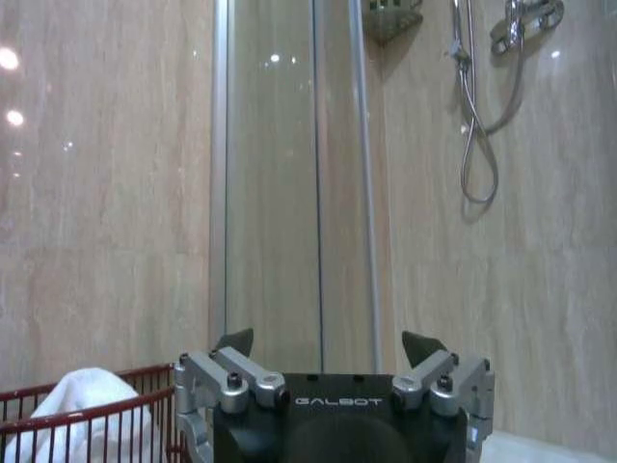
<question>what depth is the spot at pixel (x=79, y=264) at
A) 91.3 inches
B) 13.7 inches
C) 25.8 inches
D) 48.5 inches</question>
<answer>C</answer>
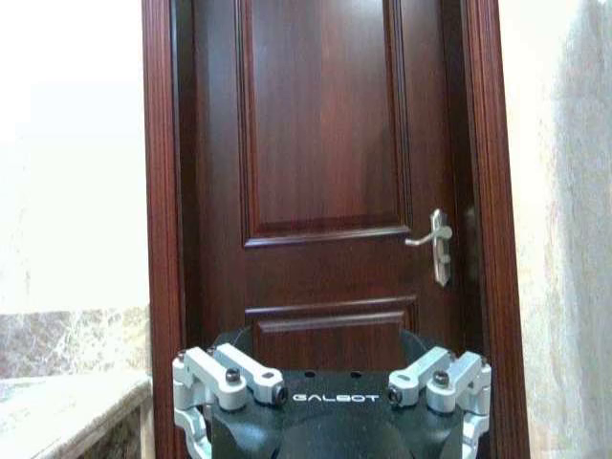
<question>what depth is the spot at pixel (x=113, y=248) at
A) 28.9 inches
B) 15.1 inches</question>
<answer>A</answer>
